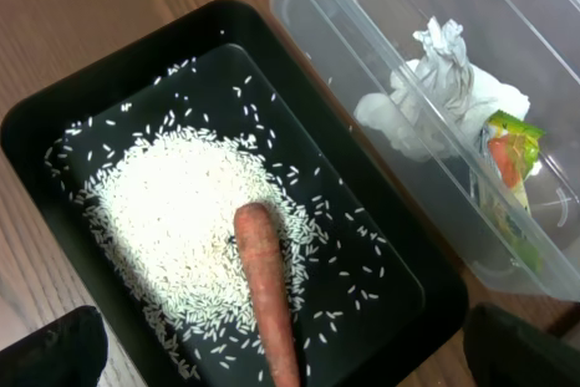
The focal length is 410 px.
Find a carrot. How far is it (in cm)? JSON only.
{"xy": [258, 240], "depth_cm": 25.6}
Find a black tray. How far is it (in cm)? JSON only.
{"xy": [391, 332], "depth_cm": 27.7}
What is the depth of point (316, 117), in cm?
29.0
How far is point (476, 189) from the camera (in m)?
0.229
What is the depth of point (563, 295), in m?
0.218
